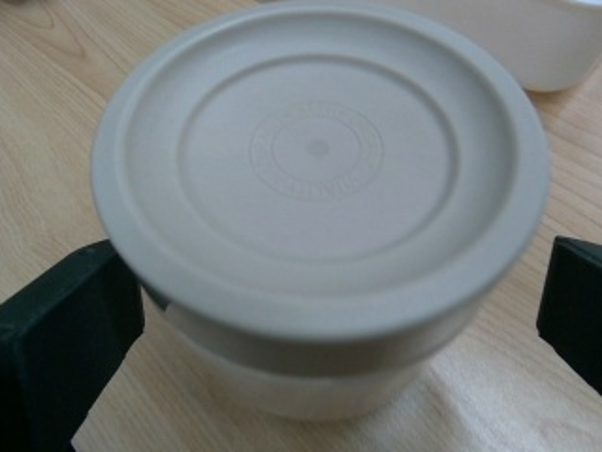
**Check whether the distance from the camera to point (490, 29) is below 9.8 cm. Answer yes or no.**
no

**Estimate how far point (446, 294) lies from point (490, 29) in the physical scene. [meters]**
0.173 m

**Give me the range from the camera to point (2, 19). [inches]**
9.8 in

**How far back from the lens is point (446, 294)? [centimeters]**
5.5 cm

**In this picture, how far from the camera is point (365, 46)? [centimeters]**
9.1 cm

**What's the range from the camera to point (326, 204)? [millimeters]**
70 mm

